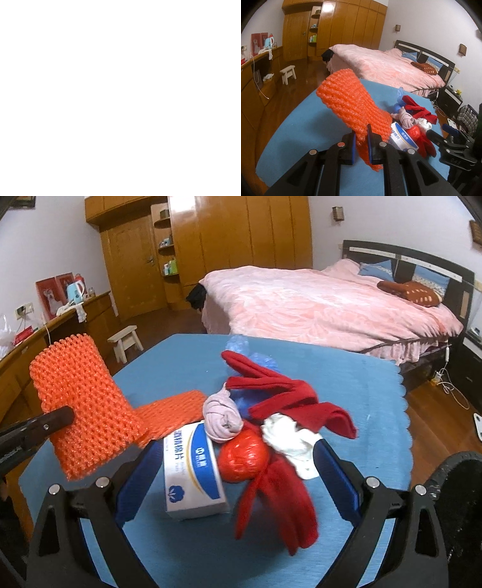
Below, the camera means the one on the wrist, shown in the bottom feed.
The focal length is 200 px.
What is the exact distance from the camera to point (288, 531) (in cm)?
12.5

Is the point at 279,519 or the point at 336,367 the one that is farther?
the point at 336,367

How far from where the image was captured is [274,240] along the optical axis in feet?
7.909

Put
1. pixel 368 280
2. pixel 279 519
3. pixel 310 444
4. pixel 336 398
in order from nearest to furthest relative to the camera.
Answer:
1. pixel 279 519
2. pixel 310 444
3. pixel 336 398
4. pixel 368 280

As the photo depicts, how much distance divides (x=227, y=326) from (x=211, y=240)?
8.247 feet

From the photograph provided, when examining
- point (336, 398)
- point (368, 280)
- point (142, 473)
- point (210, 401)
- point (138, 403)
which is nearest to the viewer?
point (142, 473)

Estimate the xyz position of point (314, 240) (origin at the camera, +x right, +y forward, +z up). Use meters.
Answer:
(1.285, 2.410, 2.593)

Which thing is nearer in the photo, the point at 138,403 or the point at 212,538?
the point at 212,538

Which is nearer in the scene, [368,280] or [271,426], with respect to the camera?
[271,426]

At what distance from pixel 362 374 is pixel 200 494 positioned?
1.067ft

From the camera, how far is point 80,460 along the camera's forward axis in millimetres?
125

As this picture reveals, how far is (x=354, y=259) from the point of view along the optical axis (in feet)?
5.961

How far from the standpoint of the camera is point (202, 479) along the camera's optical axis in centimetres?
16.5

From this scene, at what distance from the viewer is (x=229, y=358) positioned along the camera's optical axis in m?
0.207

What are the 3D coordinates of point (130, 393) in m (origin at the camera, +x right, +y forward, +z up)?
(-0.211, 0.333, -0.004)

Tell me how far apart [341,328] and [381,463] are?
0.517 meters

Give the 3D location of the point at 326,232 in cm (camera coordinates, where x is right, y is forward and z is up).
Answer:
(137.1, 209.4, 250.7)

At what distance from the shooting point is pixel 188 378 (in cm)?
35.3

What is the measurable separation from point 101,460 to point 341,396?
31.9 cm

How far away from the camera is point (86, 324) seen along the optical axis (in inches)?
47.04

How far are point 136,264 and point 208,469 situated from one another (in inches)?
144.19

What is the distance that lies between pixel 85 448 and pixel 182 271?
3.014 m

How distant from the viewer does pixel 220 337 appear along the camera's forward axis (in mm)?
481
